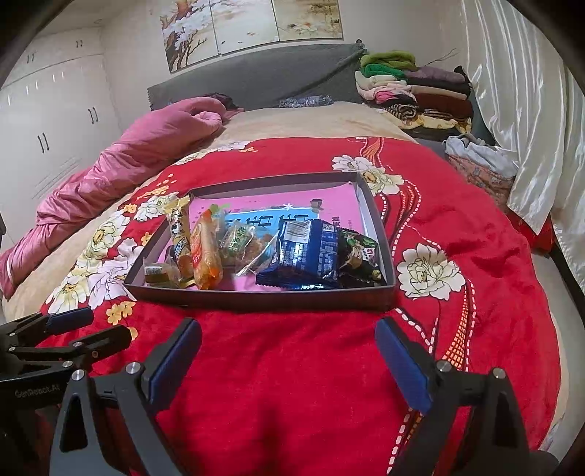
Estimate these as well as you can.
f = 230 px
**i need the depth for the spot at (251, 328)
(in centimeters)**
19.1 cm from the camera.

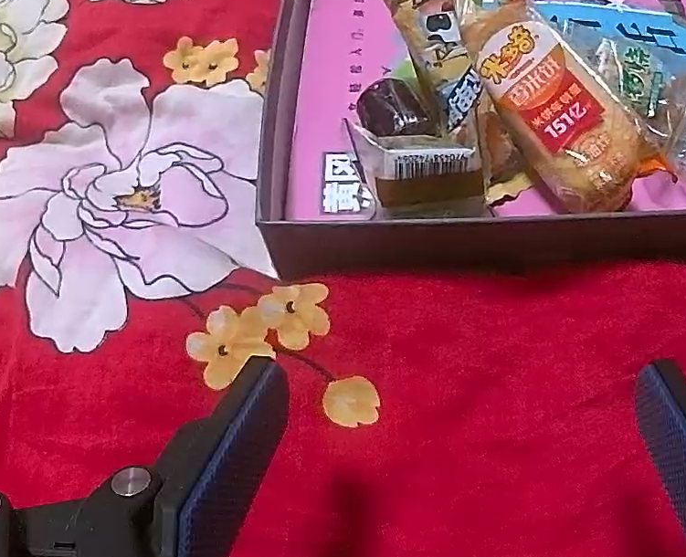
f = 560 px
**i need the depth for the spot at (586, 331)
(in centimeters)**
18.1 cm from the camera.

